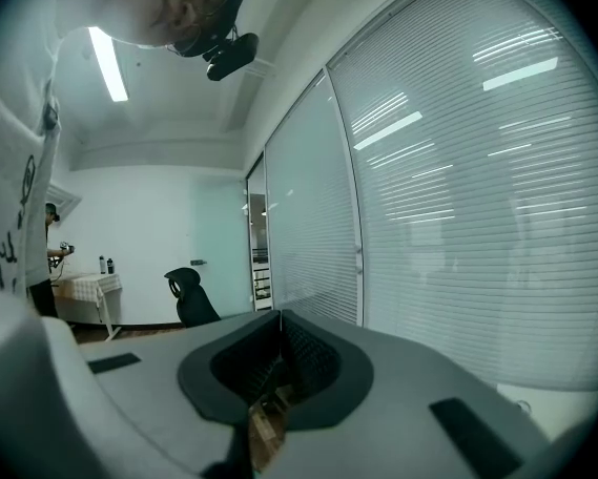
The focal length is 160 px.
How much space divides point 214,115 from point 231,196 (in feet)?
4.989

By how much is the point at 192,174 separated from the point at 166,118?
1.231 m

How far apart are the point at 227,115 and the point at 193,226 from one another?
1.831 m

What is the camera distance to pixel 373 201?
0.639m

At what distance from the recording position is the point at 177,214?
188.3cm

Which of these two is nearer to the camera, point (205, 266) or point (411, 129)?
point (411, 129)

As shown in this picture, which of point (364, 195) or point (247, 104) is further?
point (247, 104)

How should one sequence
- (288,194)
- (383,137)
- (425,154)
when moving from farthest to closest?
(288,194) → (383,137) → (425,154)

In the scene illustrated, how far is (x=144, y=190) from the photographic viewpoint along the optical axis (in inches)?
64.85

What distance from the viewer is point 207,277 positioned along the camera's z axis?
2.054 m

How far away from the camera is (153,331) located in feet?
5.350

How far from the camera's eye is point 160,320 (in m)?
1.707

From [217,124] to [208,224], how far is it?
5.941ft

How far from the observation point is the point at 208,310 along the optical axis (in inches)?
34.81

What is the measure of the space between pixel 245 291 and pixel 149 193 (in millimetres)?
2087

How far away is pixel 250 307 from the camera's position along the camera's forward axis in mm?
2348

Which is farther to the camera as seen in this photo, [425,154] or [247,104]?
[247,104]

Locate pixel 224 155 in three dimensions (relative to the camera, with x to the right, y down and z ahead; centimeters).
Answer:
(-121.1, -137.9, 224.5)

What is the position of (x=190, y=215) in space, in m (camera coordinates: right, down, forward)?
(-1.558, -0.338, 1.975)

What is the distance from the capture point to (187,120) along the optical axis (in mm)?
1930

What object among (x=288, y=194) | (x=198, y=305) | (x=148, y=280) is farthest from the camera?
(x=148, y=280)

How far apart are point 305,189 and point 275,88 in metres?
1.342

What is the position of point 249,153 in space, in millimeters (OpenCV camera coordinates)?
(-710, -1258, 2072)
